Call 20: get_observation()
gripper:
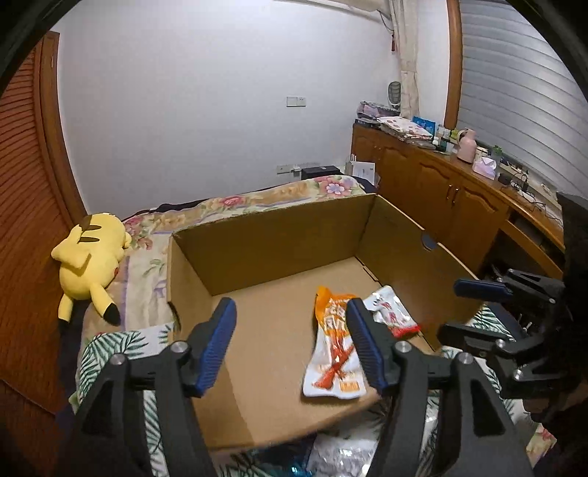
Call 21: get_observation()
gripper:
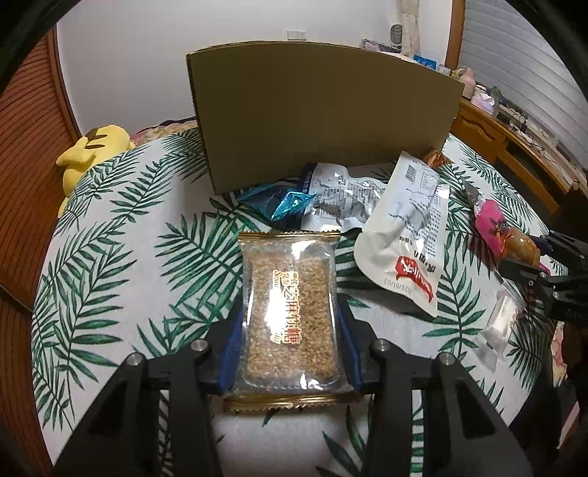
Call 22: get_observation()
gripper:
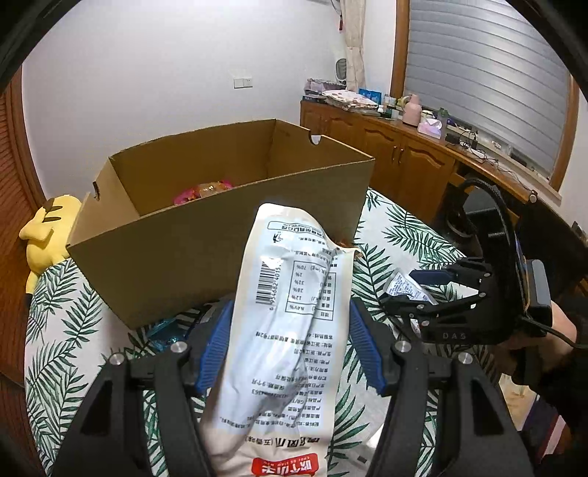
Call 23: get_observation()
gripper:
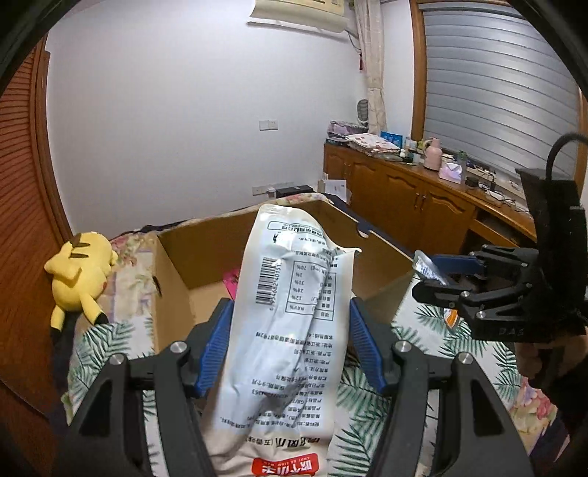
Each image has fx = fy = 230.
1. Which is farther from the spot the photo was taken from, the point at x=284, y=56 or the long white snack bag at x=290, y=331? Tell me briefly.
The point at x=284, y=56, by depth.
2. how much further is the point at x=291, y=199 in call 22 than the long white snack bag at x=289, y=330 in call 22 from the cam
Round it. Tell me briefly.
10 centimeters, approximately.
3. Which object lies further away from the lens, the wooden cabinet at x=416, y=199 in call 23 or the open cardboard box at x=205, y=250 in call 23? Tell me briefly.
It's the wooden cabinet.
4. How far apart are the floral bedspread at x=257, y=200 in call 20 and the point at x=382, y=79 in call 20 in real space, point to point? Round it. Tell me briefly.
approx 183 centimeters
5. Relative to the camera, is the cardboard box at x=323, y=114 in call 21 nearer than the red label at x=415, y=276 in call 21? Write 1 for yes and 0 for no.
0
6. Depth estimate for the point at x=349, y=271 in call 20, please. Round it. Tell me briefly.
Around 37 centimeters.
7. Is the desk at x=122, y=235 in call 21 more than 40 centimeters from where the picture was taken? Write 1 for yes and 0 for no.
0
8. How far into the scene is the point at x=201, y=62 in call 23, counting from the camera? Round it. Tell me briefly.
It's 121 centimeters away.
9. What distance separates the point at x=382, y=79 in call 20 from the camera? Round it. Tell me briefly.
Its depth is about 165 centimeters.
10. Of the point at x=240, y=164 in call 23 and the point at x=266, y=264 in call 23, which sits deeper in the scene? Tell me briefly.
Looks like the point at x=240, y=164 in call 23.
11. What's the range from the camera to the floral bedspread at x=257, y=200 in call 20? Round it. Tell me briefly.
It's roughly 110 centimeters from the lens.
